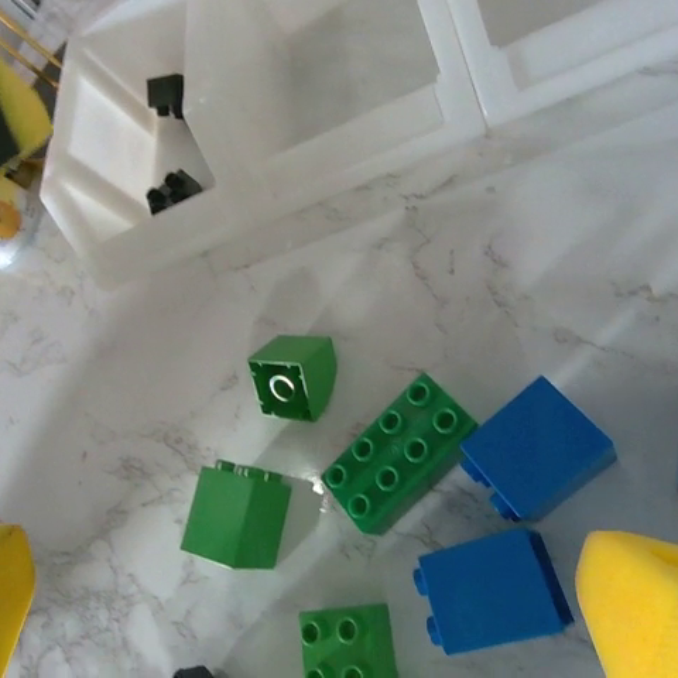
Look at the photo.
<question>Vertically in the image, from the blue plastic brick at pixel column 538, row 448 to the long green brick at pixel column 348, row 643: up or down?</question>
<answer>Down</answer>
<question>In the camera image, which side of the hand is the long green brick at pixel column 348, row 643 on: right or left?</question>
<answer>Right</answer>
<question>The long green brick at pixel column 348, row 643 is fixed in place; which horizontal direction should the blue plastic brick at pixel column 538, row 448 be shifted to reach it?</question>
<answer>Left</answer>
